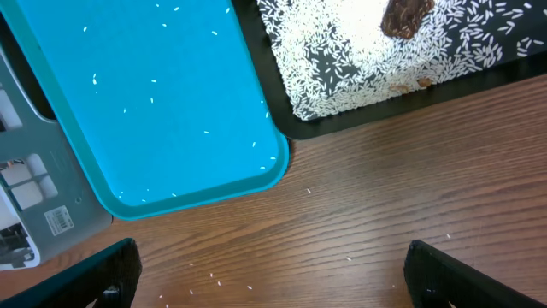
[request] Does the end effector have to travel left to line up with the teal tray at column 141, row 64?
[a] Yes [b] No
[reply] a
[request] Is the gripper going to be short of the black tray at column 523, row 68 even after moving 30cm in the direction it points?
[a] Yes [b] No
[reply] b
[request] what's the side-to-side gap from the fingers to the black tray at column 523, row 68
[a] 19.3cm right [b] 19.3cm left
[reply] a
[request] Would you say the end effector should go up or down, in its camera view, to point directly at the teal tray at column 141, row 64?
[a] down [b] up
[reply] b
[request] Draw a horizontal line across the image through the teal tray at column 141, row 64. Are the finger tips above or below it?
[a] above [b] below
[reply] b
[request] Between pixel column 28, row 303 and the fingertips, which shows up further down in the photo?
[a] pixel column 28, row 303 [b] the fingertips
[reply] a
